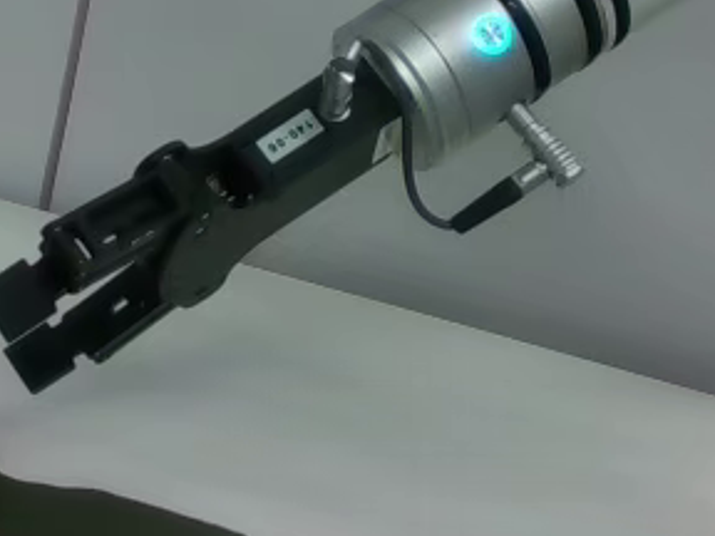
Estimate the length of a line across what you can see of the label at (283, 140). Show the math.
Physical size: about 2.3 cm
Edge pixels: (263, 154), (316, 118)
Apparent size = sqrt((316 - 263)^2 + (154 - 118)^2) = 64 px
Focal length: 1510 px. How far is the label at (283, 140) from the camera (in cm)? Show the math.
Distance = focal length * physical size / apparent size = 1510 * 2.3 / 64 = 54.3 cm
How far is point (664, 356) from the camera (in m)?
0.742
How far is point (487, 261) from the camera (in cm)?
75.2
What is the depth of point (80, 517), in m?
0.467
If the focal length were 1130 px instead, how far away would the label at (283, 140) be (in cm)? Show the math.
Distance = focal length * physical size / apparent size = 1130 * 2.3 / 64 = 40.6 cm
